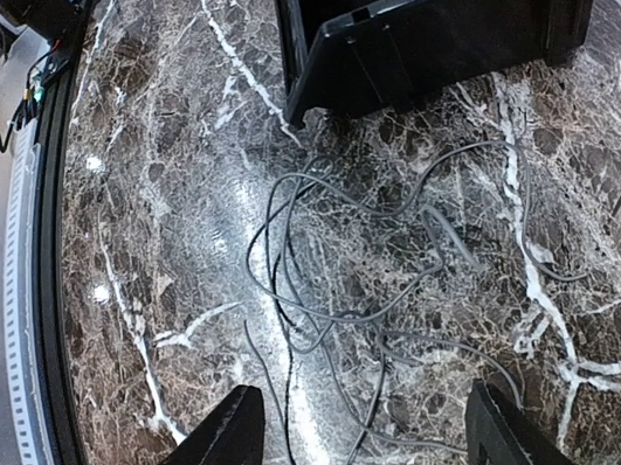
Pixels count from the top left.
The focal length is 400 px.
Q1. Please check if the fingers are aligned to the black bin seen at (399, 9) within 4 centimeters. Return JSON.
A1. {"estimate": false}

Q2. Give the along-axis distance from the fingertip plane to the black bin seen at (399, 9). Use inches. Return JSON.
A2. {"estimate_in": 4.0}

